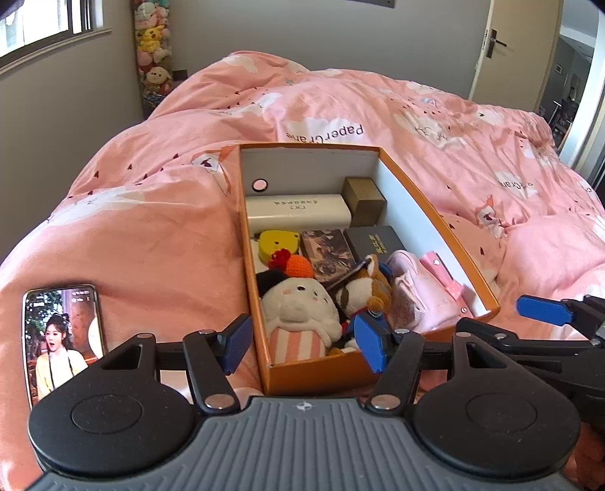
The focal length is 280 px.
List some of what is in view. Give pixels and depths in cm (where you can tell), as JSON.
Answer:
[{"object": "box", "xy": [435, 221], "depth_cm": 30.2}, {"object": "yellow toy", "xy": [278, 244]}, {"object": "brown block", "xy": [365, 200], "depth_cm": 39.6}, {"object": "pink pouch", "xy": [420, 295], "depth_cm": 25.4}, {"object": "brown plush", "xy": [363, 291], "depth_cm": 26.8}, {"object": "white plush", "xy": [299, 306], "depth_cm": 24.7}]

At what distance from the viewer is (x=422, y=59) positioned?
5.291ft

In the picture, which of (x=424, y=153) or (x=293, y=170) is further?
(x=424, y=153)

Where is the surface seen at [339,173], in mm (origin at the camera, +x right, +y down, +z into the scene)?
(56, -120, 421)

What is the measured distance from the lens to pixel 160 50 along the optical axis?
144.4 cm

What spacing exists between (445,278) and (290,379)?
0.649 ft

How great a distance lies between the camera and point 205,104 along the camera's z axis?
0.68m

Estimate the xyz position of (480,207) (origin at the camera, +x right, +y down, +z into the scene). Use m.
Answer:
(0.361, -0.089, 0.488)

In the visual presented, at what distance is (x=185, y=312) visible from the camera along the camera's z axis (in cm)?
23.2

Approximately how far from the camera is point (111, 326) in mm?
175

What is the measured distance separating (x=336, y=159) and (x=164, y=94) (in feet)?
6.62

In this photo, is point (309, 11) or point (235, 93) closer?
point (235, 93)

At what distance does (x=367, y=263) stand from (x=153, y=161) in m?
0.42

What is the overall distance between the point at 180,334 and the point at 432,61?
2.32m

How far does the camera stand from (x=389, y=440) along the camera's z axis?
4.7 centimetres

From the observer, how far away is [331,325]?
0.25 m

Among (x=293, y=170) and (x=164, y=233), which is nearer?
(x=164, y=233)

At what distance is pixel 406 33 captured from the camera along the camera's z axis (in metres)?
1.49
